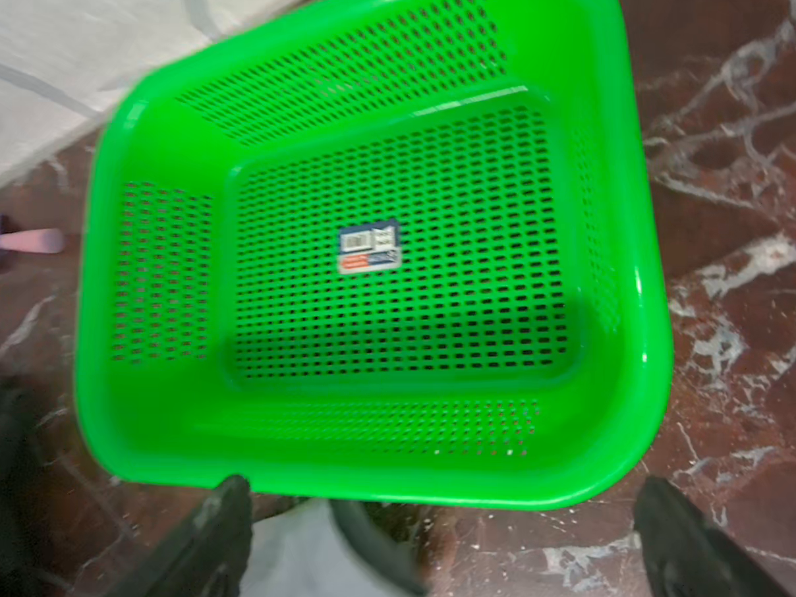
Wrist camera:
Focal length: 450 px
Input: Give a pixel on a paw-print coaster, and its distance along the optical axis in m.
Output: No paw-print coaster in view, so I can't say.
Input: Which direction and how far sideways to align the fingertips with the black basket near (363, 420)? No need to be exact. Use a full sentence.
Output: I can't answer that: there isn't a black basket in the photo.
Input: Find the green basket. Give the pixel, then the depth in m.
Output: (95, 322), 0.32 meters
